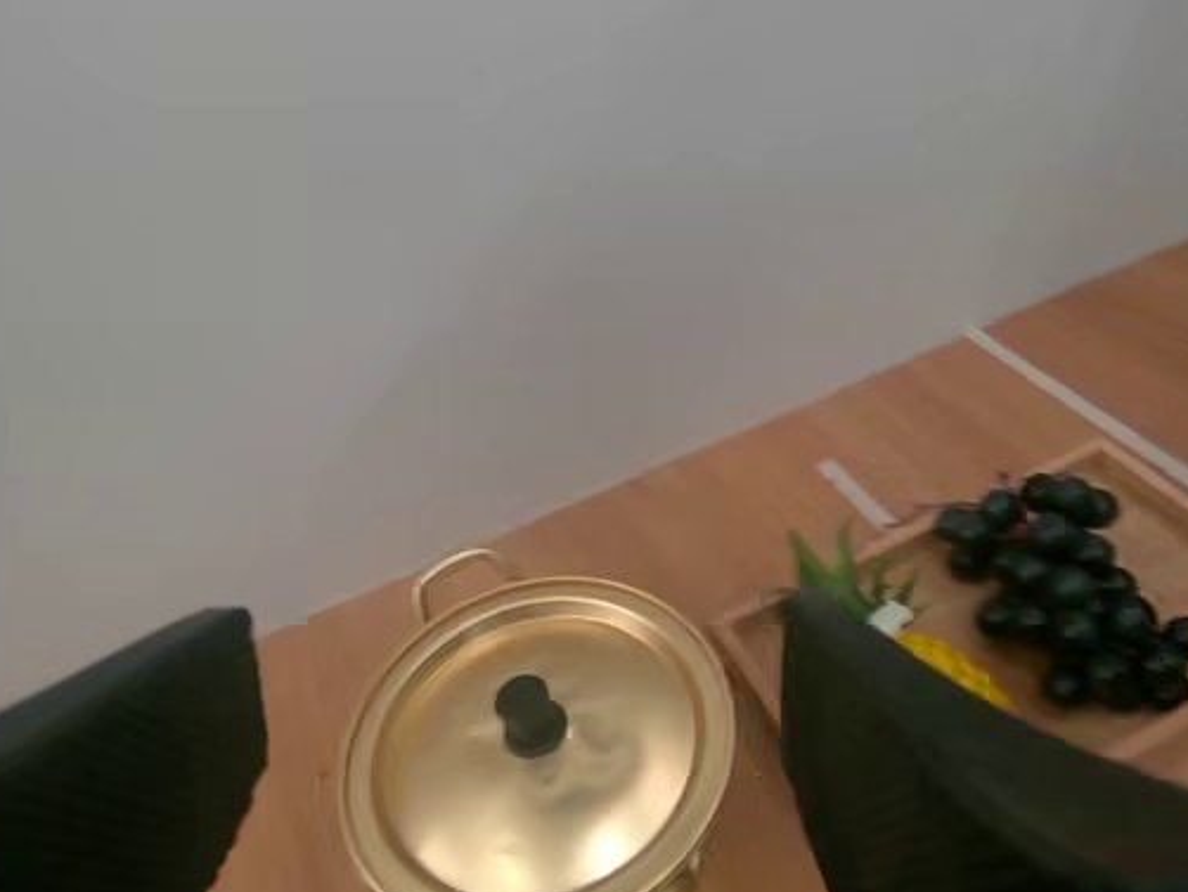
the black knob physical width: 1 inch
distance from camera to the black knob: 15 inches
